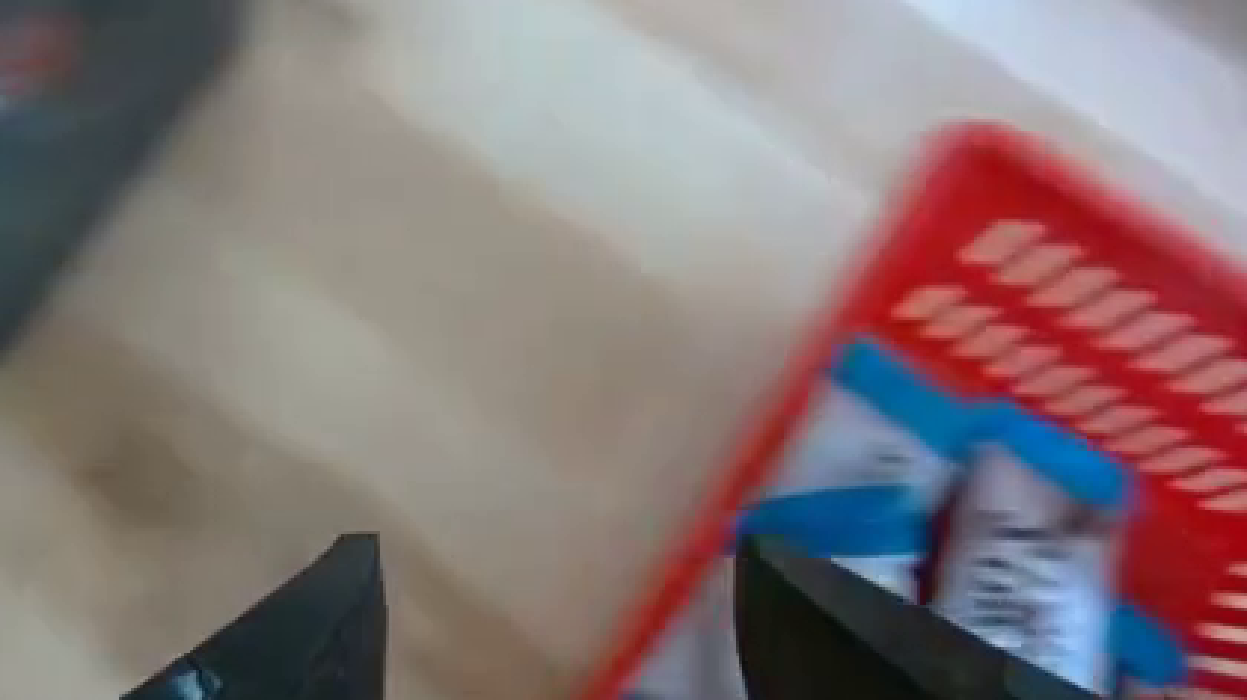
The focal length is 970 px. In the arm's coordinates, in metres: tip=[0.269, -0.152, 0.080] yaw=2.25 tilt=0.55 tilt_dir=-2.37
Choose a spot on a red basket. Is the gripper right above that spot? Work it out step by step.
Red basket: at (1064, 306)
Where the gripper would land: (572, 592)
Error right in the image ≈ 0.087 m
Error up in the image ≈ 0.049 m
Image right, in the arm's axes = (cos(yaw), sin(yaw)) = (cos(2.25), sin(2.25)) = (-0.628, 0.778)
Image up, in the arm's axes = (-sin(yaw), cos(yaw)) = (-0.778, -0.628)
Move = error right × image right + error up × image up = 0.087 × (-0.628, 0.778) + 0.049 × (-0.778, -0.628) = (-0.093, 0.037) m
New position = tip + move = (0.269, -0.152) + (-0.093, 0.037) = (0.176, -0.115) m
Distance to move = √((-0.093)² + 0.037²) = 0.100 m
Lined up (within 0.02 m)? 0.100 ≥ 0.02, so no
